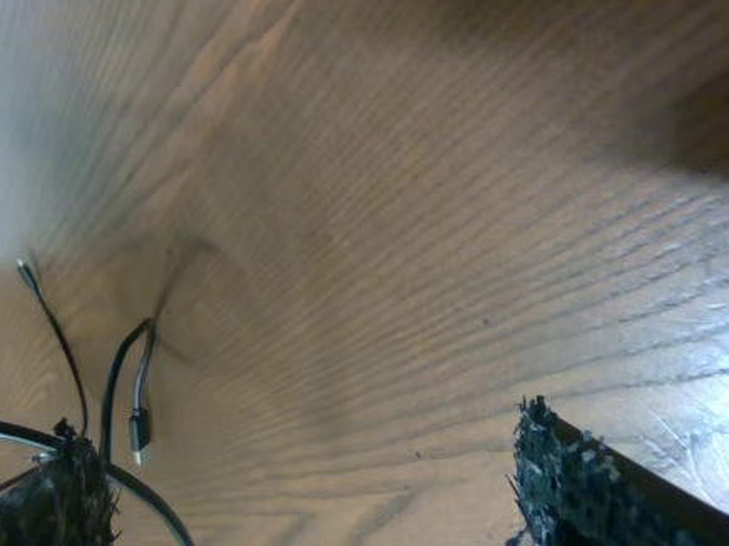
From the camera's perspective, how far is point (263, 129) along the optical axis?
0.725 ft

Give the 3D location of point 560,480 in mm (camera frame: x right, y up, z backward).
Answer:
(28, -31, -84)

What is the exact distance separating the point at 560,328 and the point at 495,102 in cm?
6.9

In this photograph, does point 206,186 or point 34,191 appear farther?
point 34,191

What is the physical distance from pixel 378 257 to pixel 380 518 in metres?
0.125

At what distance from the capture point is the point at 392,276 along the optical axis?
0.664 feet

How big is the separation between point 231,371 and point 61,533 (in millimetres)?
216

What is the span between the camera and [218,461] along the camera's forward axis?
1.078 ft

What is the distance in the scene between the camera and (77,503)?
0.081 metres

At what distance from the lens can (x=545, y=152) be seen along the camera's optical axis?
0.157 meters

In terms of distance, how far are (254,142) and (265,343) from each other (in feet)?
0.318

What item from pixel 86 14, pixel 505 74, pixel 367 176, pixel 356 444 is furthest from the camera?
pixel 86 14

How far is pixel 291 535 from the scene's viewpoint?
0.984ft

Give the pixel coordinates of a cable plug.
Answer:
(139, 431)

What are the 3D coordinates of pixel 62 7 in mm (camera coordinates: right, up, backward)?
(-173, 153, -290)

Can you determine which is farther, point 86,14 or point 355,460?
point 86,14

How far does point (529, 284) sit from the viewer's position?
172mm

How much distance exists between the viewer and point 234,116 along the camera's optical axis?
22.8cm
